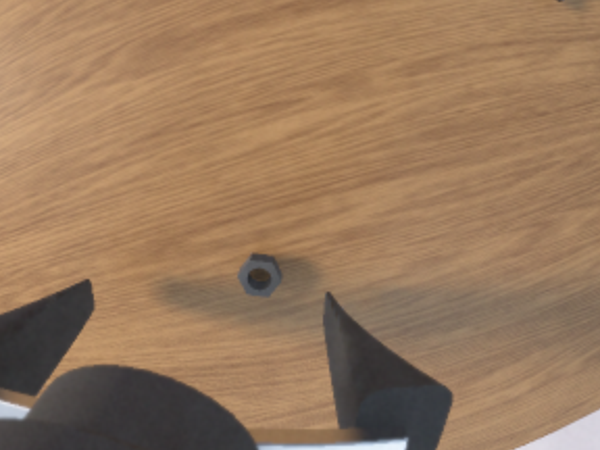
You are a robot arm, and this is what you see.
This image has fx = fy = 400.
- Guess how far the spot at (386, 73) is from the lens. Tell me briefly.
- Close to 149 mm.
- From the camera, how far is the nut at (255, 284)? Tell me briefly.
- Roughly 171 mm from the viewpoint.
- Can you tell how far the spot at (430, 257) is from the camera? Tell me briefly.
- I'd estimate 174 mm.
- What depth does the camera see the spot at (590, 103) at? Tell me briefly.
- 152 mm or so.
- What distance is the spot at (432, 101) from the camera at? Tell me briefly.
- Depth: 152 mm.
